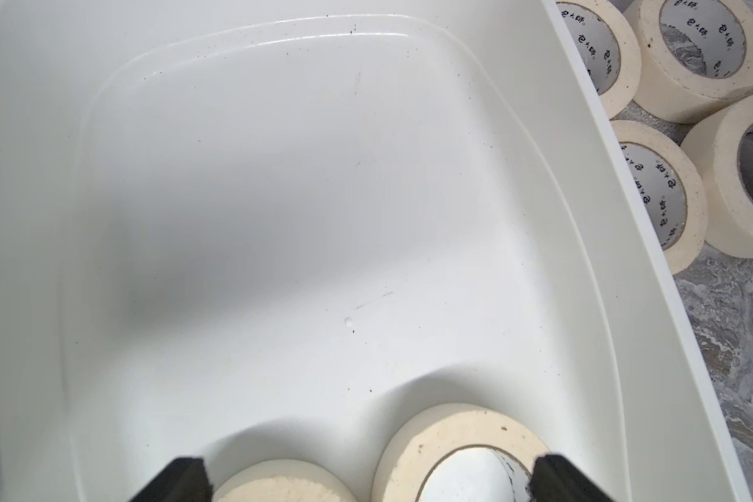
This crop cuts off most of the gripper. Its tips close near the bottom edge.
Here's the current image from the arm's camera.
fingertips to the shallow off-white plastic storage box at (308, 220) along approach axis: 0.206 metres
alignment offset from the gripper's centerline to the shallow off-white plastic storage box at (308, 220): Left 0.044 metres, down 0.024 metres
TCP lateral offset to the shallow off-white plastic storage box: Left 0.044 metres
